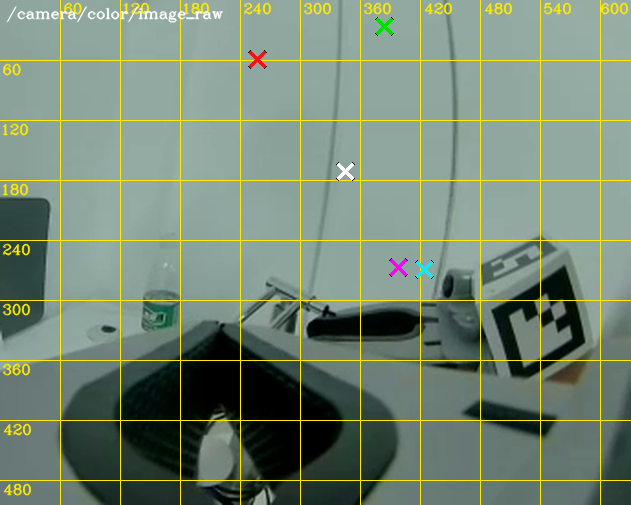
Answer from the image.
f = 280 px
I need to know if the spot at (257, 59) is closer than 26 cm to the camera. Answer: No.
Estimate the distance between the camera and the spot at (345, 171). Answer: 65.2 cm.
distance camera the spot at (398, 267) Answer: 69.4 cm.
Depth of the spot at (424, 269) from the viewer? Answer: 69.8 cm.
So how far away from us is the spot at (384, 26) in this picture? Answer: 60.1 cm.
